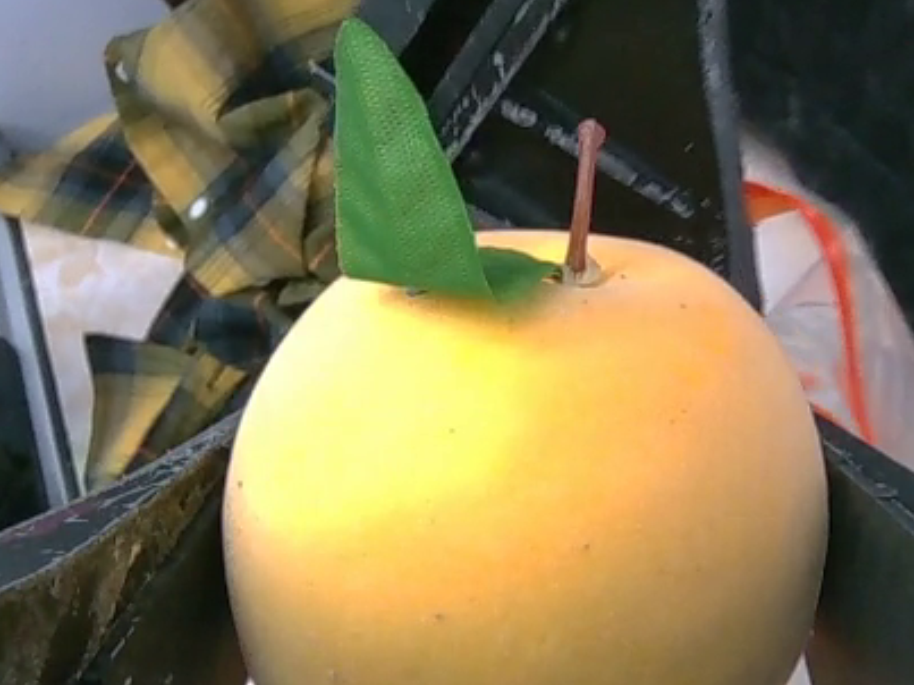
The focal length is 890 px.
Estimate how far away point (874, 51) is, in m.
0.406
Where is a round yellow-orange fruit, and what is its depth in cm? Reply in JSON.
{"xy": [527, 550], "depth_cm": 8.9}
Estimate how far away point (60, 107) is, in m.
0.660
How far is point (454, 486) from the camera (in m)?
0.091
